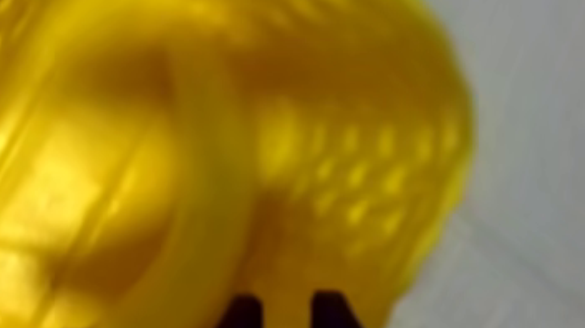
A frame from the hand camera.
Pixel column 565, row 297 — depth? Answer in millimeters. Roughly 330 mm from the viewpoint.
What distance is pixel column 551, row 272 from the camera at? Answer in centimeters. Maybe 32.7 cm.
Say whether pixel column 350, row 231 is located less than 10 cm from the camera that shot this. No
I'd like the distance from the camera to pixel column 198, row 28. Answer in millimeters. Its depth is about 269 mm.
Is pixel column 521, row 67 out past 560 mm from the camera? No
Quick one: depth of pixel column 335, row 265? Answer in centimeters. Close to 23.8 cm.
